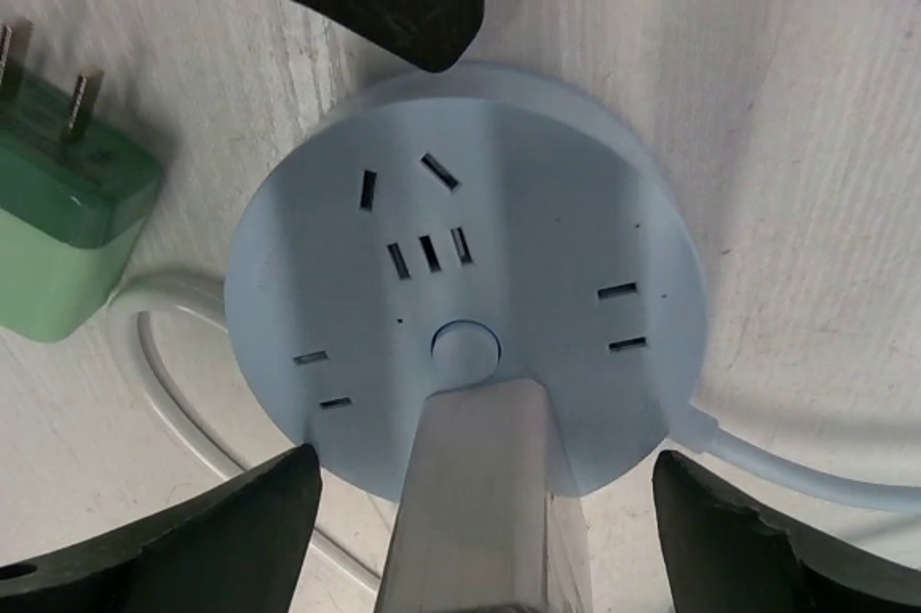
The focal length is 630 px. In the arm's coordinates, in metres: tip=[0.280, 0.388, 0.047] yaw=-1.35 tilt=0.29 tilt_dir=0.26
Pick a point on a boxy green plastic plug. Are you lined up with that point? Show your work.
Boxy green plastic plug: at (80, 187)
Where the gripper would land: (484, 462)
Error right in the image ≈ -0.076 m
Error up in the image ≈ 0.064 m
Image right, in the arm's axes = (cos(yaw), sin(yaw)) = (cos(-1.35), sin(-1.35)) = (0.219, -0.976)
Image up, in the arm's axes = (-sin(yaw), cos(yaw)) = (0.976, 0.219)
Move = error right · image right + error up · image up = -0.076 · (0.219, -0.976) + 0.064 · (0.976, 0.219) = (0.046, 0.088) m
Target = tip + move = (0.280, 0.388) + (0.046, 0.088) = (0.326, 0.476) m
Length of the move = √(0.046² + 0.088²) = 0.099 m
Lined up (within 0.02 m)? 0.099 ≥ 0.02, so no
